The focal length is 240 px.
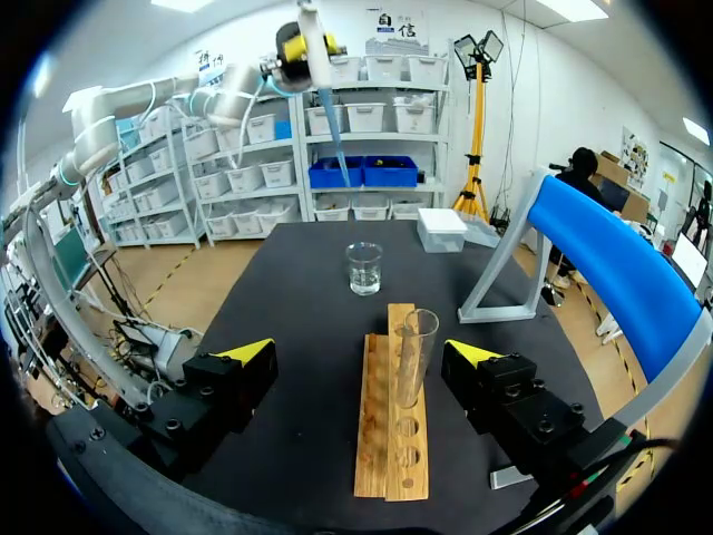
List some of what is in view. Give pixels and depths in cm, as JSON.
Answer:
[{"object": "test tube", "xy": [414, 357], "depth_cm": 14.8}]

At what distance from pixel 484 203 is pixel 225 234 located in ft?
8.230

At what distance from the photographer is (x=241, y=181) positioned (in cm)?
181.0

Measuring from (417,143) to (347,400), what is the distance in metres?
2.289

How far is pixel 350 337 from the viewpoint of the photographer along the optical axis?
0.366 m

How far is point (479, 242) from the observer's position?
1.792ft

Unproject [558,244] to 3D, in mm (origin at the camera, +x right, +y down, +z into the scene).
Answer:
(217, -17, 191)

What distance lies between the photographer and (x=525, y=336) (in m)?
0.327

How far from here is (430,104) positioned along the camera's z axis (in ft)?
4.422

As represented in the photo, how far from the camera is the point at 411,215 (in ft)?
6.423

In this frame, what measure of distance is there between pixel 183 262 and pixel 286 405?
246.1cm

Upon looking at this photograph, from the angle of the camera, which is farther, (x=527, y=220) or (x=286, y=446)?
(x=527, y=220)

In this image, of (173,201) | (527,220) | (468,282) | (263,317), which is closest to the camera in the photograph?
(527,220)

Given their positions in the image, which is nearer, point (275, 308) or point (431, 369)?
point (431, 369)

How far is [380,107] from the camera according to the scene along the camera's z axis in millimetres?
1442

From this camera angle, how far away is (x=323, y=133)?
5.337 ft

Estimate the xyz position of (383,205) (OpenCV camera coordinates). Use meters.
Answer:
(0.205, -0.499, 2.097)

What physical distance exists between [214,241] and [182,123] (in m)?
1.351
